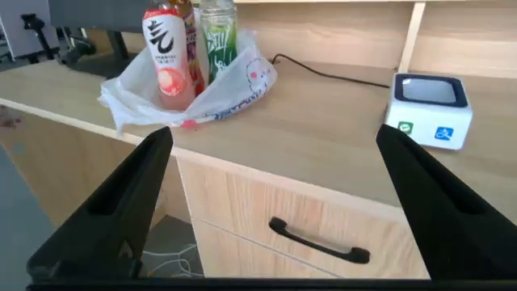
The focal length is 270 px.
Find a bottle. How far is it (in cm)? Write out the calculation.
Position in the image: (224, 56)
Opposite edges: (205, 41), (235, 41)
Size in pixels = 235 - 205 = 30 px
Physical size ≈ 5.4 cm
Depth = focal length × physical size / size in pixels = 270 × 5.4 / 30 = 48.6 cm
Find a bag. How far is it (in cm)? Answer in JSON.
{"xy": [243, 83], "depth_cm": 48.3}
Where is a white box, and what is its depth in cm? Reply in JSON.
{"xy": [430, 109], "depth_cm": 34.7}
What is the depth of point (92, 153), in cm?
108.4
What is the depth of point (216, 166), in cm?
38.4
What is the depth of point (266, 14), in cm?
73.0
